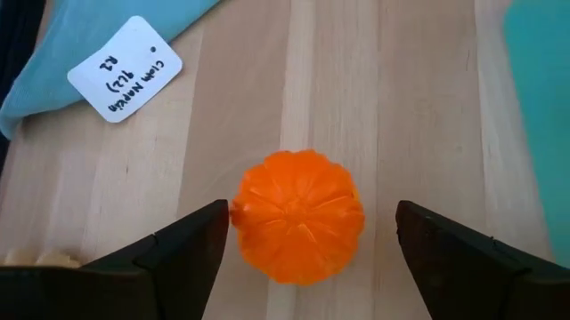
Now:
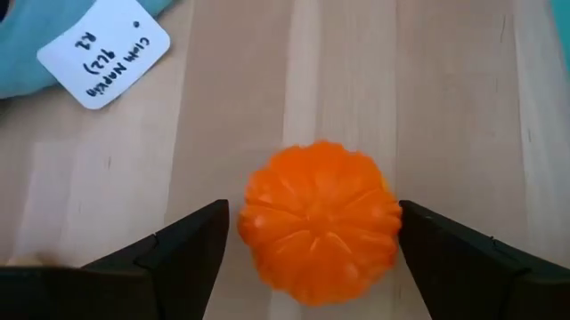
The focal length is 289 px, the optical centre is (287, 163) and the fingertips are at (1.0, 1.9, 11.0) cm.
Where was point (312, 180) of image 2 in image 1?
[294, 180]
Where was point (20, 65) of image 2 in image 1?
[53, 84]
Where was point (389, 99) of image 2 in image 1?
[372, 117]
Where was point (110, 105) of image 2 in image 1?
[129, 119]
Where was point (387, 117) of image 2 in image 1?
[370, 133]
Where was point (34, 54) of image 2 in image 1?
[65, 74]
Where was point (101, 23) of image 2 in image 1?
[123, 47]
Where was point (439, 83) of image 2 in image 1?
[414, 104]
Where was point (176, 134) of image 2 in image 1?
[186, 145]
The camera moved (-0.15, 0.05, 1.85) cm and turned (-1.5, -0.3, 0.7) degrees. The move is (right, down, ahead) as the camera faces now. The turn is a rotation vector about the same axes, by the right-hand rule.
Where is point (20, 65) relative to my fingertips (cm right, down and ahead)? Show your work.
Match in image 1: (53, 84)
Lens distortion: small
With the camera's turn undone = (53, 84) rotated by (1.5, 0.3, -0.7) degrees = (53, 79)
Disparity in x = 53 - 20 = 33 px
Pixels from centre = 53 - 287 = -234 px
Depth = (focal length × move right - pixels from centre × move ahead) / disparity = (289 × (-0.15) - (-234) × 1.85) / 33 = (-43.35 - (-432.9)) / 33 = 389.55 / 33 = 11.8 cm
Right of the camera = (x - centre x) × depth / focal length = (20 - 287) × 11.8 / 289 = -10.9 cm
Down from the camera = (y - centre y) × depth / focal length = (65 - 163) × 11.8 / 289 = -4.0 cm
Offset = (right, down, depth) - fingertips = (-10.9, -4.0, 11.8) - (1.0, 1.9, 11.0) = (-11.9, -5.9, 0.8) cm
Between the fingers? no
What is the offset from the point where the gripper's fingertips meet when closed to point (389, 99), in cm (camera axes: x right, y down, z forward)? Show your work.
Match in image 1: (372, 117)
Lens distortion: small
With the camera's turn undone = (372, 117) rotated by (1.5, 0.3, -0.7) degrees = (373, 108)
Disparity in x = 373 - 389 = -16 px
Pixels from centre = 373 - 287 = 86 px
Depth = (focal length × move right - pixels from centre × move ahead) / disparity = (289 × (-0.15) - 86 × 1.85) / (-16) = (-43.35 - 159.1) / (-16) = -202.45 / (-16) = 12.7 cm
Right of the camera = (x - centre x) × depth / focal length = (389 - 287) × 12.7 / 289 = 4.5 cm
Down from the camera = (y - centre y) × depth / focal length = (99 - 163) × 12.7 / 289 = -2.8 cm
Offset = (right, down, depth) - fingertips = (4.5, -2.8, 12.7) - (1.0, 1.9, 11.0) = (3.5, -4.7, 1.7) cm
Between the fingers? no
